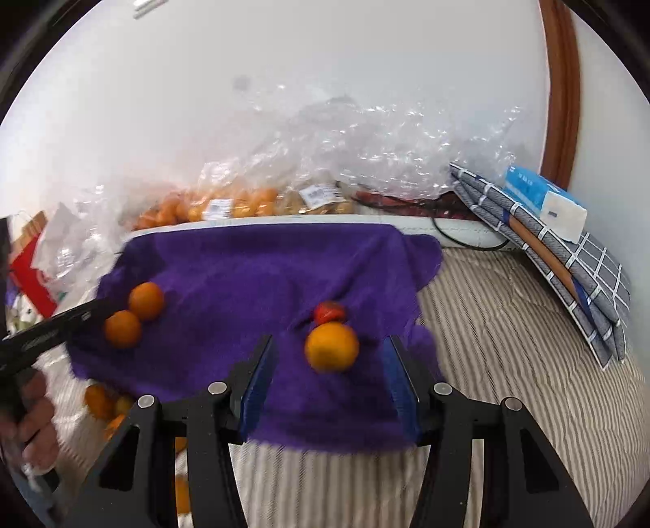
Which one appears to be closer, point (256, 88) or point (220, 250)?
point (220, 250)

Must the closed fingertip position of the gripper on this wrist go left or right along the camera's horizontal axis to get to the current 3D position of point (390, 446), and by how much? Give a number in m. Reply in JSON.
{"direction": "right", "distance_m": 0.034}

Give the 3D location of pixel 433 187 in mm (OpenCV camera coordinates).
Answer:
(121, -104, 263)

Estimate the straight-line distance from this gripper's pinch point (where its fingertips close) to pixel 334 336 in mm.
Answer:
29

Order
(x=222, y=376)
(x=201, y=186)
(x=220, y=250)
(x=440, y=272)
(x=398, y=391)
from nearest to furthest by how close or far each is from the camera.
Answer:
1. (x=398, y=391)
2. (x=222, y=376)
3. (x=440, y=272)
4. (x=220, y=250)
5. (x=201, y=186)

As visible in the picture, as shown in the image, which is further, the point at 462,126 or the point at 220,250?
the point at 462,126

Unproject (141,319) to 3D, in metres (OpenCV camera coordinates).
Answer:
(-0.193, 0.045, 0.202)

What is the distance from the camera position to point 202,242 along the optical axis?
0.283 m

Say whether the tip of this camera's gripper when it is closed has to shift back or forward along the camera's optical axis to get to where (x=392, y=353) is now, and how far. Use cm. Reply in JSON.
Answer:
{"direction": "back", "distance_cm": 3.1}

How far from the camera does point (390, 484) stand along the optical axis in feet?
0.365

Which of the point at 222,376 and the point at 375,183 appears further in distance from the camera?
the point at 375,183

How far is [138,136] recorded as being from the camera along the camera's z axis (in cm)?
33.9

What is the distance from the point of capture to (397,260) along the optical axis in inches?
8.57

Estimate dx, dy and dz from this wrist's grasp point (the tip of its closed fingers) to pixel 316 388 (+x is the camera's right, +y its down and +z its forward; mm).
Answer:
(-10, 40, 29)

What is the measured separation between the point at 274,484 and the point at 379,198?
1.132ft

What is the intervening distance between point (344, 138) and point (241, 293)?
264 mm

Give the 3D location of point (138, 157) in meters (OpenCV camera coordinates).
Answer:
(-0.404, -0.252, 0.368)

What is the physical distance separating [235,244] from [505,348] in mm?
303

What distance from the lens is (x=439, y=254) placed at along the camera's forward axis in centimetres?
23.7

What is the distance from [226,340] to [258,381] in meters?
0.129

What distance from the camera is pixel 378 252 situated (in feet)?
0.784

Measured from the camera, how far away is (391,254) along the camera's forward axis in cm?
22.6

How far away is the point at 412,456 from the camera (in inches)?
4.85

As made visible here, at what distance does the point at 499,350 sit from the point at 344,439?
153 millimetres

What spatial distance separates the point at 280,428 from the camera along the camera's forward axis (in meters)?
0.115

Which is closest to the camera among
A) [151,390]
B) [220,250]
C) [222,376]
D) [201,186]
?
[151,390]

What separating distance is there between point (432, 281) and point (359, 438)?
0.587 feet
